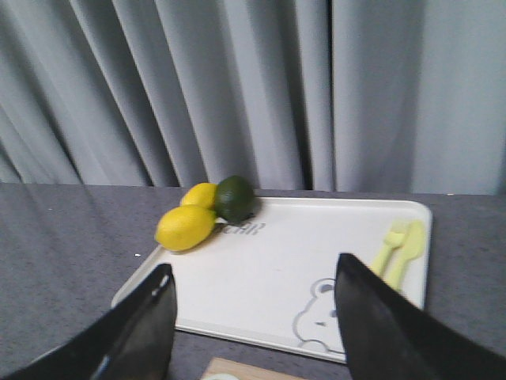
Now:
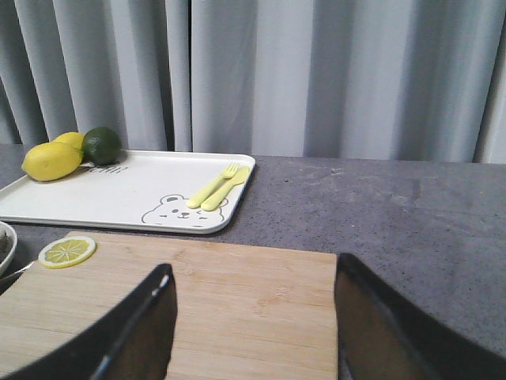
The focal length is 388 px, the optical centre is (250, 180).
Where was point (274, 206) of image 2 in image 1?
[480, 307]
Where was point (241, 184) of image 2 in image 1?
[419, 259]
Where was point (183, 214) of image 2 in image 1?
hidden
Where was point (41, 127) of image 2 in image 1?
[169, 167]
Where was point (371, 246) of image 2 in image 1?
out of view
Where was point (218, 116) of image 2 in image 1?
[369, 147]
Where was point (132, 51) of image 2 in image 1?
[257, 82]
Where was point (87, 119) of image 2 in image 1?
[215, 158]
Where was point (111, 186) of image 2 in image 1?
[250, 259]
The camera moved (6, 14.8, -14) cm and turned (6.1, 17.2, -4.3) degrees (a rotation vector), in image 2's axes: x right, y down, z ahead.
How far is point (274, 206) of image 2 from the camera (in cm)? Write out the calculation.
Same point in image 1: (480, 307)
Lens distortion: small
Without the rotation = (480, 307) rotated by (-6.1, -17.2, 4.3) degrees = (338, 349)
Parallax in y = 349 - 206 = 143 px
Pixels from centre = 349 - 180 = 169 px
Depth = (focal length × move down - pixels from centre × move ahead) / parallax = (388 × 14.8 - 169 × (-14)) / 143 = (5742.4 - (-2366)) / 143 = 8108.4 / 143 = 56.7 cm
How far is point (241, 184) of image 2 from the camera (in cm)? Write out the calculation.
Same point in image 1: (419, 259)
Lens distortion: small
Without the rotation = (419, 259) rotated by (-6.1, -17.2, 4.3) degrees = (288, 303)
Parallax in y = 303 - 184 = 119 px
Pixels from centre = 303 - 180 = 123 px
Depth = (focal length × move down - pixels from centre × move ahead) / parallax = (388 × 14.8 - 123 × (-14)) / 119 = (5742.4 - (-1722)) / 119 = 7464.4 / 119 = 62.7 cm
